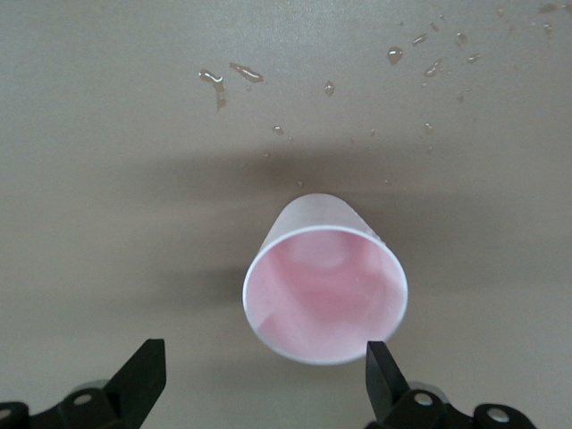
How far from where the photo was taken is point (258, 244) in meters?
0.24

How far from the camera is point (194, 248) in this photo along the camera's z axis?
242 mm

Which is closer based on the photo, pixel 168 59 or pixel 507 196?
pixel 168 59

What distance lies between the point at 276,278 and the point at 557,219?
0.629 feet

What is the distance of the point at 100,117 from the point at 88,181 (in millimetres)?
44

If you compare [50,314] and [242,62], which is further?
[50,314]

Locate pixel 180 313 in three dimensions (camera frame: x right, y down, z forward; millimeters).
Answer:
(-82, 72, 261)

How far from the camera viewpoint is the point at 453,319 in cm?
25.9

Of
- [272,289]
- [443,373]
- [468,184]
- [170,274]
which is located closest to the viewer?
[272,289]

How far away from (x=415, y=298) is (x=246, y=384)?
153mm

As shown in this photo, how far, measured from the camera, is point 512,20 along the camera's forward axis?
19.0 cm

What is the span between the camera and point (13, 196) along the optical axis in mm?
231

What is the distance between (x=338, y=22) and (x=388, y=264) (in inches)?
5.33

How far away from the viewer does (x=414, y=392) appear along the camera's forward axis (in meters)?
0.11

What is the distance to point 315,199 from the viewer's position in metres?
0.21

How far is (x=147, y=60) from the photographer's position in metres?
0.20

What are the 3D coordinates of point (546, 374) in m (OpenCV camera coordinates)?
(0.206, 0.125, 0.275)

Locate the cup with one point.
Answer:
[325, 291]
